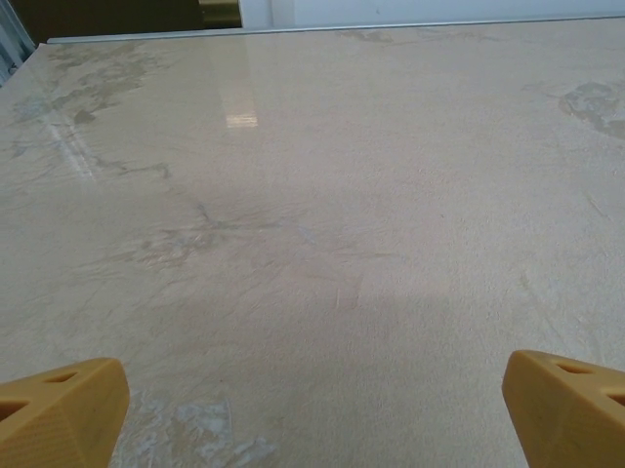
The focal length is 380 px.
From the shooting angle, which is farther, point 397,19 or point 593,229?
point 397,19

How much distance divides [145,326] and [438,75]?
0.286 meters

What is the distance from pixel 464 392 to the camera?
0.154 meters

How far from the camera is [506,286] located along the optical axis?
18.5 centimetres

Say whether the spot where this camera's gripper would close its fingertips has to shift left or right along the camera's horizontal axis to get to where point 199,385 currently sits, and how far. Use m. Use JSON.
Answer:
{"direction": "left", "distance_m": 0.047}

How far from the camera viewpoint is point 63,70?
340 mm

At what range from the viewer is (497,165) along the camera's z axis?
0.240 m

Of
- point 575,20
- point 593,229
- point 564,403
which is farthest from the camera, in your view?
point 575,20

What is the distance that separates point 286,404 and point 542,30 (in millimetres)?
402

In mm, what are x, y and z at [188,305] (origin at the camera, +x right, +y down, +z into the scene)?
(-58, 36, 185)

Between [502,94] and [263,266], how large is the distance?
0.233 meters

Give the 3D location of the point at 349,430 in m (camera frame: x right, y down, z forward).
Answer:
(0.016, 0.077, 0.147)

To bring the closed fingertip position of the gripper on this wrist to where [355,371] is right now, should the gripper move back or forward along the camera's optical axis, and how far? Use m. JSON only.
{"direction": "forward", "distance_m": 0.068}

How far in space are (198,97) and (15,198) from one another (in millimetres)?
146

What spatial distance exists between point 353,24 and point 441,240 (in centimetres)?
27.6

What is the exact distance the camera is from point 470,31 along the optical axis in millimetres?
361

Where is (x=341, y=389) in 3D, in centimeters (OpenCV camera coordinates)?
(1.4, 6.5, 15.7)

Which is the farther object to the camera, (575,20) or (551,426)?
(575,20)

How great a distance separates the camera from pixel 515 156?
245 millimetres

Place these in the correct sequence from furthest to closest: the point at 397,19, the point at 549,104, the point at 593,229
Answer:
the point at 397,19
the point at 549,104
the point at 593,229

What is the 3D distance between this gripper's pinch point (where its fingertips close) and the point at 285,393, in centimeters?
7.2

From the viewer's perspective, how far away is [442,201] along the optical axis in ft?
0.729

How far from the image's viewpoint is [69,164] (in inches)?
10.08

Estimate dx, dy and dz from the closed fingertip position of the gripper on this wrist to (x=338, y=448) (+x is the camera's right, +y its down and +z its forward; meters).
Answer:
(0.010, 0.048, 0.050)

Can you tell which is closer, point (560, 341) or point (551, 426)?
point (551, 426)

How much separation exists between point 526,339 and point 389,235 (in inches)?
3.18

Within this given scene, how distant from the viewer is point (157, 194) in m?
0.235
